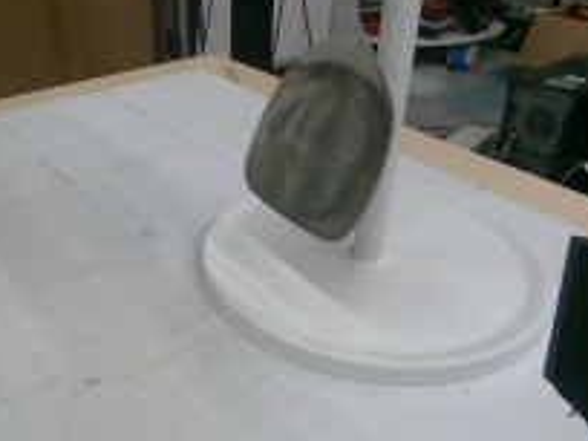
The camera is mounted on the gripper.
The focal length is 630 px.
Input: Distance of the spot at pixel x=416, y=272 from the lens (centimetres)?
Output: 38.8 cm
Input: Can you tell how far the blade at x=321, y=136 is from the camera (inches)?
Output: 12.5 in
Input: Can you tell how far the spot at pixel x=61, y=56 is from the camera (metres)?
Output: 1.864 m
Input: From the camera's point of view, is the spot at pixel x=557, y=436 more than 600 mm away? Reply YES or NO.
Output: NO
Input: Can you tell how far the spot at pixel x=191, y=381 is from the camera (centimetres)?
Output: 31.0 cm
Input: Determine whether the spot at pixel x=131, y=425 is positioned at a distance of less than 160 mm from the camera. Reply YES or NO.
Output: NO
